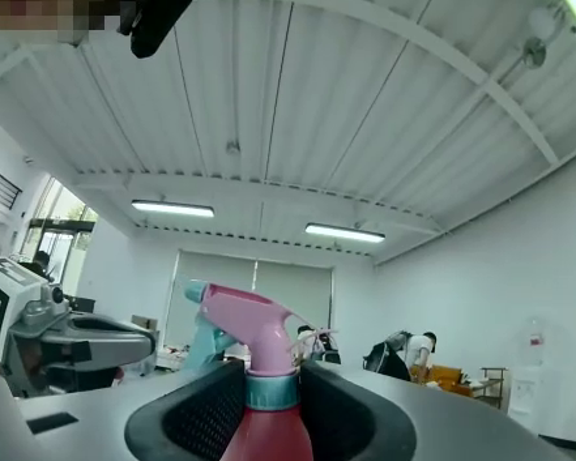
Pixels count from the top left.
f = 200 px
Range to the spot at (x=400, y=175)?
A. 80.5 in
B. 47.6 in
A

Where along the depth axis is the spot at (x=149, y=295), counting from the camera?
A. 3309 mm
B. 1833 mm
A

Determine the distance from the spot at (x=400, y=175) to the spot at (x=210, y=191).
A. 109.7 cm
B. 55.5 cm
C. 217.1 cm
C

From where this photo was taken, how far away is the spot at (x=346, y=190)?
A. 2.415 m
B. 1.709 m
A

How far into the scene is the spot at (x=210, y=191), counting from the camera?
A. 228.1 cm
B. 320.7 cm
A

